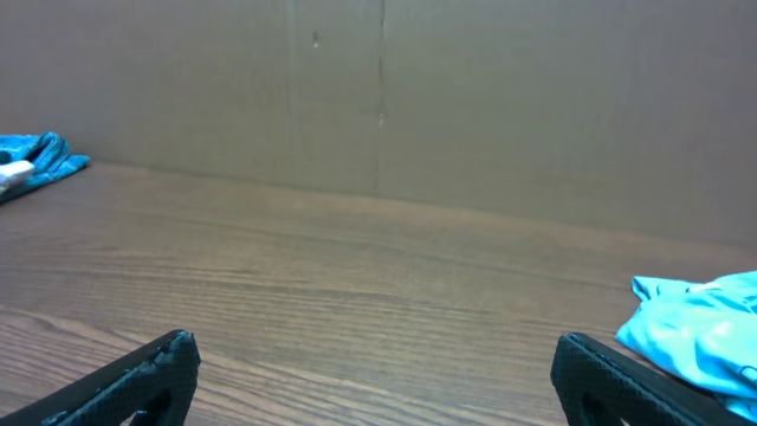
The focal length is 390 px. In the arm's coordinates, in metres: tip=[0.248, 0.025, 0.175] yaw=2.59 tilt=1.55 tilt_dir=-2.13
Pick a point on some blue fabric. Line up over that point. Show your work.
Blue fabric: at (690, 329)
Spot straight below the gripper: below the picture
Offset right in the picture ≈ 0.286 m
Offset up in the picture ≈ 0.186 m
Picture right, in the arm's axes = (cos(yaw), sin(yaw)) = (cos(2.59), sin(2.59)) = (-0.852, 0.524)
Picture up, in the arm's axes = (-sin(yaw), cos(yaw)) = (-0.524, -0.852)
Move = offset right × picture right + offset up × picture up = 0.286 × (-0.852, 0.524) + 0.186 × (-0.524, -0.852) = (-0.341, -0.009) m
New position = tip + move = (0.248, 0.025) + (-0.341, -0.009) = (-0.093, 0.016) m
Length of the move = √((-0.341)² + (-0.009)²) = 0.341 m
Lined up already (within 0.02 m)? 0.341 ≥ 0.02, so no
